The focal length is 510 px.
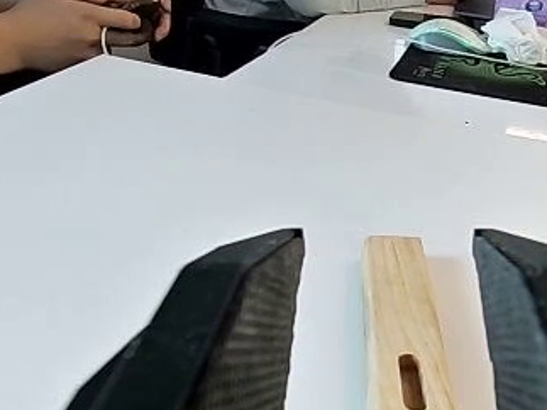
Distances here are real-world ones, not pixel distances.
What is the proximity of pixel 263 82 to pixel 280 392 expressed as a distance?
53.6 cm

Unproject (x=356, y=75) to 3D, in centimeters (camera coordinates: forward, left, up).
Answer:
(61.8, -10.1, 15.8)

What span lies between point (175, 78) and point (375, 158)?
25.5 cm

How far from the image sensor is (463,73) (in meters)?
0.64

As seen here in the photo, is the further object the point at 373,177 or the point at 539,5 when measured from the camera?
the point at 539,5

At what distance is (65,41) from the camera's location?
2.102 feet

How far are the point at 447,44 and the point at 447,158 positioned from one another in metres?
0.34

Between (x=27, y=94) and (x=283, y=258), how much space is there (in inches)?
20.02

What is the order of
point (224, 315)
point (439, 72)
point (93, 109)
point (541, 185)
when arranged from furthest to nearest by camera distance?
point (439, 72)
point (93, 109)
point (541, 185)
point (224, 315)

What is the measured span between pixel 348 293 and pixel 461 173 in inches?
7.30

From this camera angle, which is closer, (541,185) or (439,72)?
(541,185)

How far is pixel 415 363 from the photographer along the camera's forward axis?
0.22 meters

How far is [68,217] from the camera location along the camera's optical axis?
1.176 feet

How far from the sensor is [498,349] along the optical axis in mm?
76

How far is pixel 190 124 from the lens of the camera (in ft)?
1.58

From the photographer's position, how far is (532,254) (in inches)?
2.78

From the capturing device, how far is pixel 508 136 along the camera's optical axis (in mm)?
477

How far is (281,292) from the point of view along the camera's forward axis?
85 millimetres

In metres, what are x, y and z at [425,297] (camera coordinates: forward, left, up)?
(0.250, -0.077, -0.047)

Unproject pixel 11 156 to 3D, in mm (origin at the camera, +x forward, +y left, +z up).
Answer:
(424, 186, 35)

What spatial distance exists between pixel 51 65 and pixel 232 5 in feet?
1.86

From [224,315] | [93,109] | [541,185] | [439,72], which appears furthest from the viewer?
[439,72]

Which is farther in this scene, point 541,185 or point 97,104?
point 97,104
